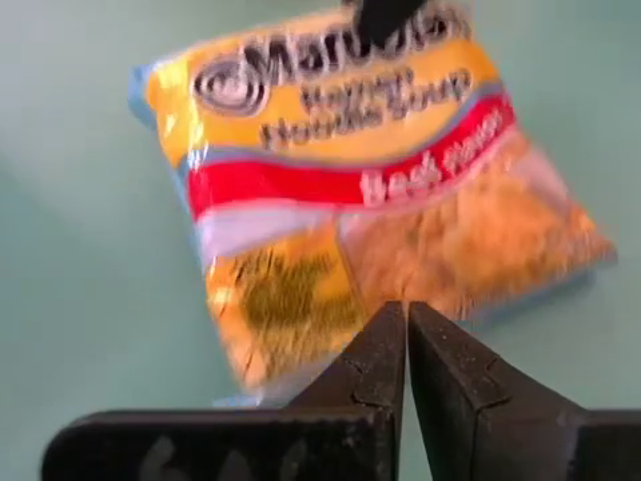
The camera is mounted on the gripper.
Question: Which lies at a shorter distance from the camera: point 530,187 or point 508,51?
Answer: It looks like point 530,187 is nearer.

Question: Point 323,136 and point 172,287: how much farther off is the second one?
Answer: That's about 2.5 cm.

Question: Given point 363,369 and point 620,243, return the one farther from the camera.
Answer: Point 620,243, it's more distant.

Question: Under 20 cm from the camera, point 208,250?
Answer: Yes

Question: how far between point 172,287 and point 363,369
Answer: Around 10.2 cm.

